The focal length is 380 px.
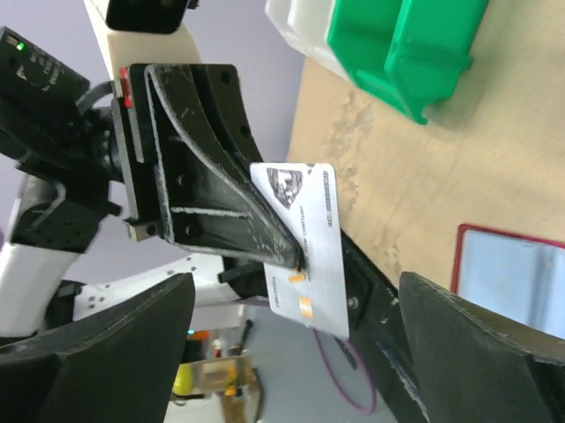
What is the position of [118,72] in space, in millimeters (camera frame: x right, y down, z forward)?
(-84, -72, 201)

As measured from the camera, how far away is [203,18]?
23.64 inches

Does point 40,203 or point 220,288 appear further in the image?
point 220,288

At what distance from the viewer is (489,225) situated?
292 mm

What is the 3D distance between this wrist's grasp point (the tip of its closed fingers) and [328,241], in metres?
0.033

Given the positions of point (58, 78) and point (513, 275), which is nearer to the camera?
point (58, 78)

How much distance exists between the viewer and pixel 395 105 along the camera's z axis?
1.149 ft

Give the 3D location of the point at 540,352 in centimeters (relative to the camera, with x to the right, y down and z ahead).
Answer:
(4.8, 2.6, 6.8)

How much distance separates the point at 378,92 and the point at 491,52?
107mm

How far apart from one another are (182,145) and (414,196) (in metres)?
0.248

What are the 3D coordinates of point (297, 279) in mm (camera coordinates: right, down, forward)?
(8, 35, 196)

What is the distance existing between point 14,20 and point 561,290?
68.5cm

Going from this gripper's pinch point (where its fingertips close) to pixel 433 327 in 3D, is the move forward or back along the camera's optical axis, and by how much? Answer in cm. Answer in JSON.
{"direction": "back", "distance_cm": 4.0}

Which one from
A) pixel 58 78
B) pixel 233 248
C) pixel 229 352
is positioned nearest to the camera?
pixel 233 248

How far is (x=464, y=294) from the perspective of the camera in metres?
0.304

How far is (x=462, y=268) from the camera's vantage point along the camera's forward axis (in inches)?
12.15

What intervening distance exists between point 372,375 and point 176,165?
343 millimetres

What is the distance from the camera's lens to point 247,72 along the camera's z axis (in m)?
0.663

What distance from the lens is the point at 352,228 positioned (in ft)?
1.602

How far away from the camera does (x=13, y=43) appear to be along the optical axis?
0.732 ft

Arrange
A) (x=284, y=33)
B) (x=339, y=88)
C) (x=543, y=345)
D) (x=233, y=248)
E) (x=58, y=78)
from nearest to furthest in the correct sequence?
1. (x=543, y=345)
2. (x=233, y=248)
3. (x=58, y=78)
4. (x=339, y=88)
5. (x=284, y=33)

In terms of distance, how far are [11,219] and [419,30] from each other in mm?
344

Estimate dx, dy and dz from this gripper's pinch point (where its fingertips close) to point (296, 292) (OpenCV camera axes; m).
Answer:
(0.003, 0.014, 0.052)

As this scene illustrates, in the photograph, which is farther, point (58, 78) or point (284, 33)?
point (284, 33)

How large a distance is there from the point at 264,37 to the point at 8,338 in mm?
549

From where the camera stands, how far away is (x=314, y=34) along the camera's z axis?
0.482 m

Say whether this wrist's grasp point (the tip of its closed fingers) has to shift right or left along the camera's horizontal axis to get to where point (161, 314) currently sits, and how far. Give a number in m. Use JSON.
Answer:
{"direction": "left", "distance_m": 0.040}
